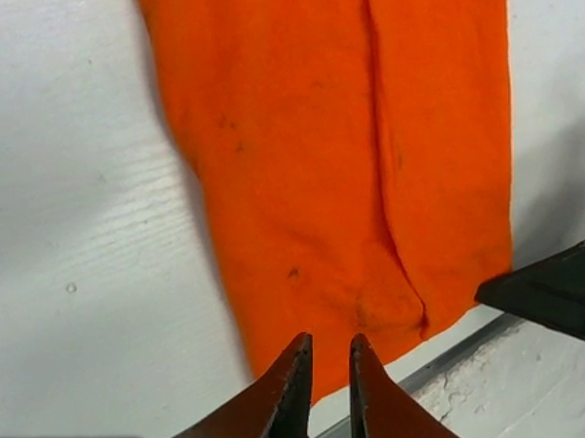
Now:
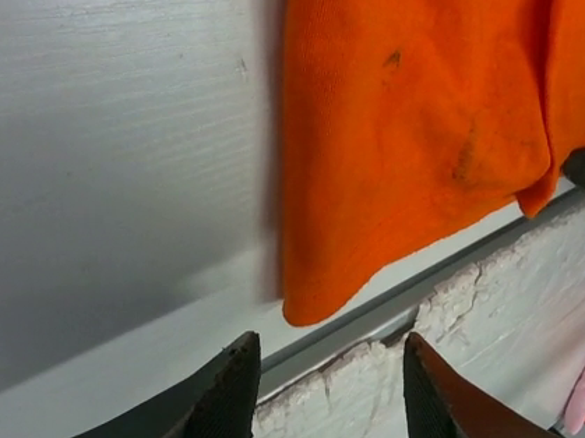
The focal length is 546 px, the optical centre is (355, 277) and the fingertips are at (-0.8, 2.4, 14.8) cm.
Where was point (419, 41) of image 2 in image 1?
[306, 260]
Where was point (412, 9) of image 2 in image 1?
[294, 248]
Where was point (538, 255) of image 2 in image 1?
[502, 360]
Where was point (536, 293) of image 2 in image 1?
[522, 389]
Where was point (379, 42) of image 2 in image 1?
[277, 270]
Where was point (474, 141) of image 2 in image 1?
[362, 304]
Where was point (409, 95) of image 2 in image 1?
[309, 289]
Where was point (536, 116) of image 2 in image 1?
[402, 280]
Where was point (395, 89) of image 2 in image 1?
[300, 288]
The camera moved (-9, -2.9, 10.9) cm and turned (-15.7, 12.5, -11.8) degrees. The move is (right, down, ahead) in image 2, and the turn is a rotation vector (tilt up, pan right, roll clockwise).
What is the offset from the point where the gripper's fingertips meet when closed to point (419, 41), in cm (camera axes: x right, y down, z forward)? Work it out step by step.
In image 1: (306, 260)
Lens distortion: small
Corrected for the turn = (306, 260) rotated by (15.7, -12.5, 11.8) degrees = (197, 77)
Shift in x = 197 - 419 = -222 px
Pixels from centre = 197 - 355 = -158 px
Depth = (focal length * move right - pixels from centre * move ahead) / shift = (546 * (-9) - (-158) * 10.9) / (-222) = (-4914 - (-1722.2)) / (-222) = -3191.8 / (-222) = 14.4 cm
Right of the camera = (x - centre x) * depth / focal length = (419 - 355) * 14.4 / 546 = 1.7 cm
Down from the camera = (y - centre y) * depth / focal length = (41 - 277) * 14.4 / 546 = -6.2 cm
Offset = (right, down, depth) - fingertips = (1.7, -6.2, 14.4) - (-0.8, 2.4, 14.8) = (2.5, -8.6, -0.4) cm
Would the fingertips close on that exact spot? no
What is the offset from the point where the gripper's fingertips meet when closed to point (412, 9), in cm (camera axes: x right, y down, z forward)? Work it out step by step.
In image 1: (294, 248)
Lens distortion: small
Corrected for the turn = (294, 248) rotated by (15.7, -12.5, 11.8) degrees = (186, 60)
Shift in x = 186 - 412 = -226 px
Pixels from centre = 186 - 355 = -169 px
Depth = (focal length * move right - pixels from centre * move ahead) / shift = (546 * (-9) - (-169) * 10.9) / (-226) = (-4914 - (-1842.1)) / (-226) = -3071.9 / (-226) = 13.6 cm
Right of the camera = (x - centre x) * depth / focal length = (412 - 355) * 13.6 / 546 = 1.4 cm
Down from the camera = (y - centre y) * depth / focal length = (9 - 277) * 13.6 / 546 = -6.7 cm
Offset = (right, down, depth) - fingertips = (1.4, -6.7, 13.6) - (-0.8, 2.4, 14.8) = (2.2, -9.1, -1.2) cm
Would the fingertips close on that exact spot? no
